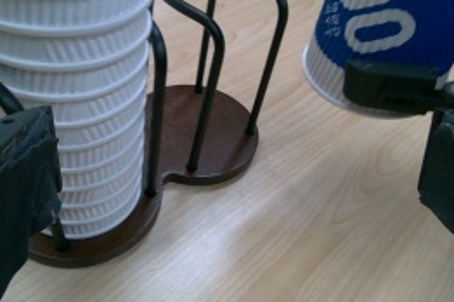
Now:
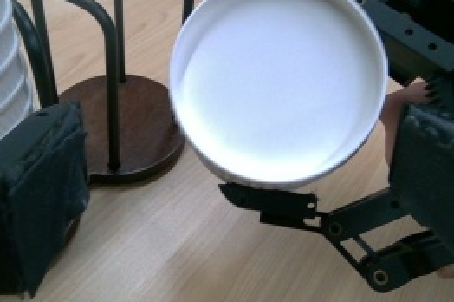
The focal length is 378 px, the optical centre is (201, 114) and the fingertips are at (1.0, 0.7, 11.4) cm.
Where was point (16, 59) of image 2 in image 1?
[145, 63]
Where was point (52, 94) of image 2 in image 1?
[164, 96]
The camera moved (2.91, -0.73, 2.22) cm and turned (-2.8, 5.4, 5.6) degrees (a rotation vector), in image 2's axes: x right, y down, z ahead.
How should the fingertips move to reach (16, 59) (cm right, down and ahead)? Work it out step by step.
Same point in image 1: (145, 63)
Lens distortion: small
Without the rotation = (145, 63) rotated by (2.8, -5.4, -5.6) degrees = (102, 51)
Shift in x = 102 - 16 = 86 px
Pixels from centre = 102 - 201 = -99 px
Depth = (focal length * move right - pixels from centre * move ahead) / shift = (378 * 2.91 - (-99) * 2.22) / 86 = (1099.98 - (-219.78)) / 86 = 1319.76 / 86 = 15.3 cm
Right of the camera = (x - centre x) * depth / focal length = (16 - 201) * 15.3 / 378 = -7.5 cm
Down from the camera = (y - centre y) * depth / focal length = (59 - 114) * 15.3 / 378 = -2.2 cm
From the fingertips = (right, down, depth) - fingertips = (-7.5, -2.2, 15.3) - (1.0, 0.7, 11.4) = (-8.5, -2.9, 3.9) cm
Between the fingers? no
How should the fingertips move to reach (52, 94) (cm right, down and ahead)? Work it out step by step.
Same point in image 1: (164, 96)
Lens distortion: small
Without the rotation = (164, 96) rotated by (2.8, -5.4, -5.6) degrees = (125, 83)
Shift in x = 125 - 52 = 73 px
Pixels from centre = 125 - 201 = -76 px
Depth = (focal length * move right - pixels from centre * move ahead) / shift = (378 * 2.91 - (-76) * 2.22) / 73 = (1099.98 - (-168.72)) / 73 = 1268.7 / 73 = 17.4 cm
Right of the camera = (x - centre x) * depth / focal length = (52 - 201) * 17.4 / 378 = -6.9 cm
Down from the camera = (y - centre y) * depth / focal length = (94 - 114) * 17.4 / 378 = -0.9 cm
From the fingertips = (right, down, depth) - fingertips = (-6.9, -0.9, 17.4) - (1.0, 0.7, 11.4) = (-7.9, -1.6, 6.0) cm
Between the fingers? no
